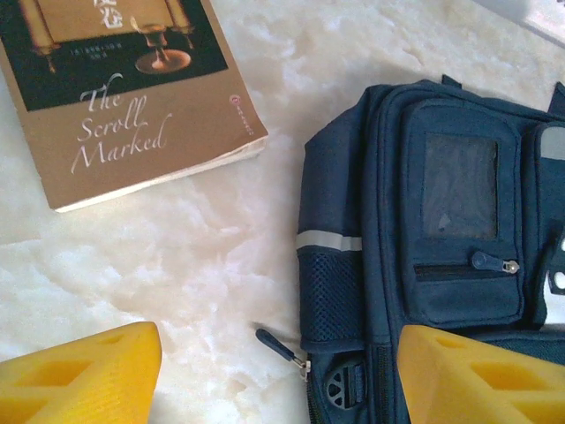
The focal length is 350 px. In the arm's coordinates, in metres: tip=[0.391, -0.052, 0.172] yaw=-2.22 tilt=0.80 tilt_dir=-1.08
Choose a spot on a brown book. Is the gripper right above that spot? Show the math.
Brown book: pixel (116, 88)
Going straight down, the gripper lands at: (188, 318)
Offset right in the picture ~ -0.061 m
Offset up in the picture ~ 0.148 m
Picture right, in the arm's axes = (cos(yaw), sin(yaw)) = (cos(-2.22), sin(-2.22)) = (-0.605, -0.797)
Picture up, in the arm's axes = (-sin(yaw), cos(yaw)) = (0.797, -0.605)
Move = offset right * picture right + offset up * picture up = -0.061 * (-0.605, -0.797) + 0.148 * (0.797, -0.605) = (0.155, -0.041) m
Goal = tip + move = (0.391, -0.052) + (0.155, -0.041) = (0.546, -0.093) m
Distance to move = sqrt(0.155**2 + (-0.041)**2) = 0.160 m
Lined up (within 0.02 m)? 0.160 >= 0.02, so no
